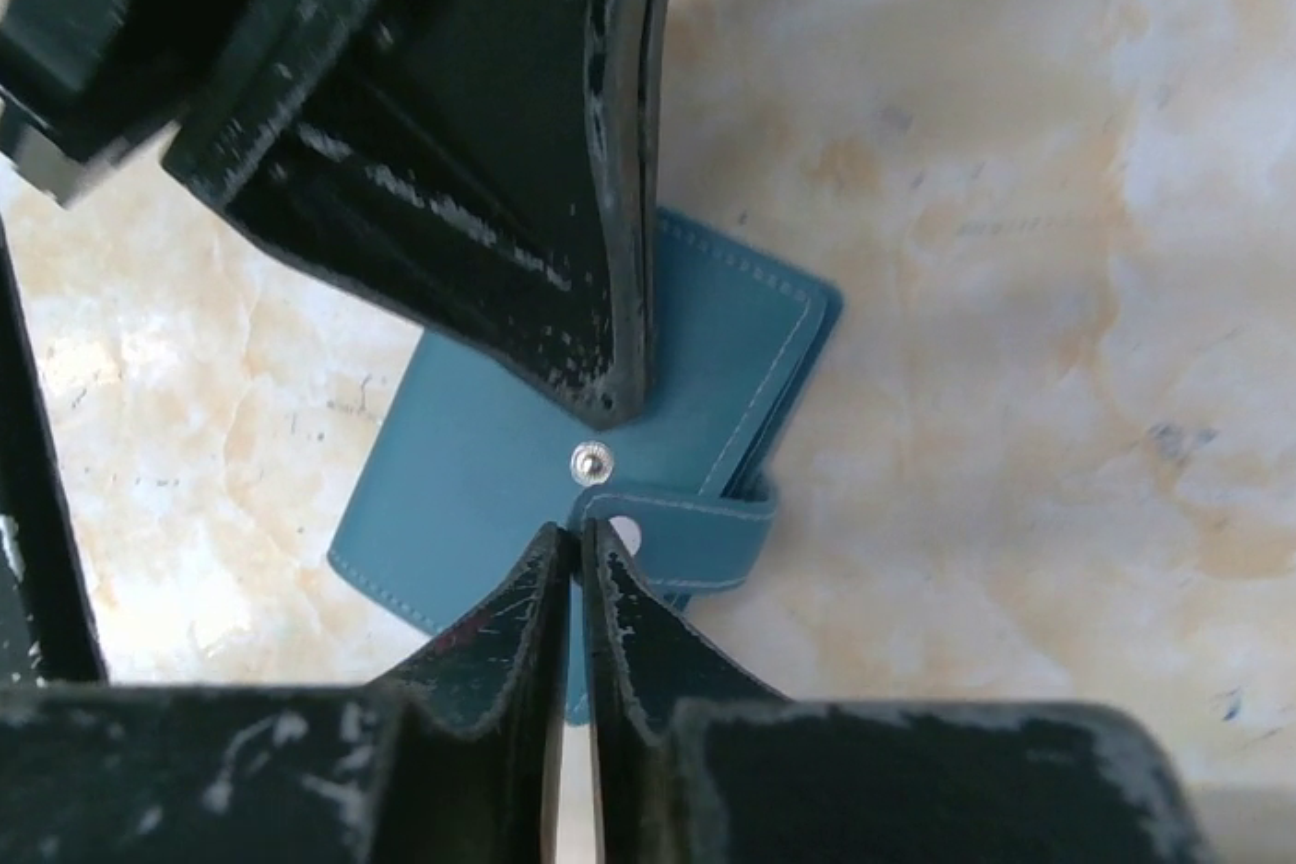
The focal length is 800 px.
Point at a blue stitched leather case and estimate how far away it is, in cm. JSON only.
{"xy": [469, 472], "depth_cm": 17.0}
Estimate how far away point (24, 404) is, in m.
0.21
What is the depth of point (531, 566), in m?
0.12
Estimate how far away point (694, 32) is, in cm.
16.8
